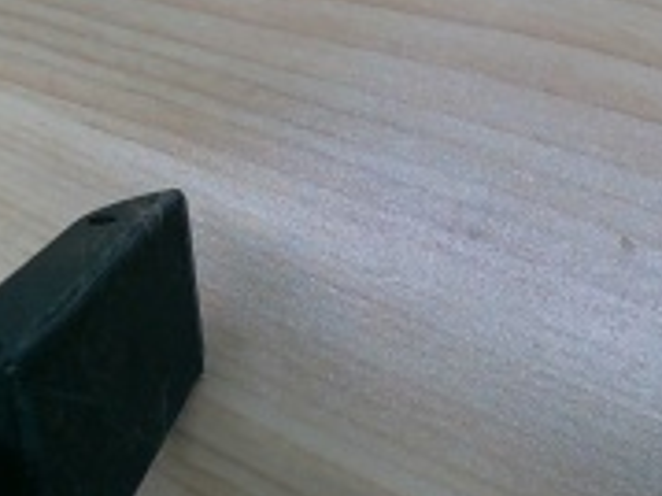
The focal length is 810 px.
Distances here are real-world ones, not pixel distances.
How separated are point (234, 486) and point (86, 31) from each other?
0.074 m

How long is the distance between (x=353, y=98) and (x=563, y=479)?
0.060 meters

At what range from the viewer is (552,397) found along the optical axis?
97mm

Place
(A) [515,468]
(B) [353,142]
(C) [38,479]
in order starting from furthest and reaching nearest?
(B) [353,142], (A) [515,468], (C) [38,479]

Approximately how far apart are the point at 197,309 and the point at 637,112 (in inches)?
2.63

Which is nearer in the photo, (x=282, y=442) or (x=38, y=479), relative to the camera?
(x=38, y=479)

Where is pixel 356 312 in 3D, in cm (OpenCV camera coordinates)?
(0.4, 0.8, 10.5)

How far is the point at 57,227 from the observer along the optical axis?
11.4cm

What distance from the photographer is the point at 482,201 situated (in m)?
0.109

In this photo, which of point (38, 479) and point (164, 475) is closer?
point (38, 479)

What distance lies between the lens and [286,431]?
0.100m

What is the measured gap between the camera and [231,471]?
0.324 feet

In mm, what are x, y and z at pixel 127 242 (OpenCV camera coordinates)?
(-17, -1, 74)

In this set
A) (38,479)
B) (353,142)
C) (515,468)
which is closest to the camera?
(38,479)

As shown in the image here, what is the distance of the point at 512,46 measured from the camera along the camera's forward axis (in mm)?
119

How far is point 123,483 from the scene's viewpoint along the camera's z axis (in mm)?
72

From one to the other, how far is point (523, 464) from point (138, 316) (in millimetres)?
48

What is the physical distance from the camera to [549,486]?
9.3cm

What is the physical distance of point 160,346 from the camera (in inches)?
3.12

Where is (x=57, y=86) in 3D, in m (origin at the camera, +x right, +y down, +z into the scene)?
(-0.040, -0.024, 0.126)

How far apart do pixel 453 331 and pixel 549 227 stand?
0.020m

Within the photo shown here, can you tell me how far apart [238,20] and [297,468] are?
0.069m
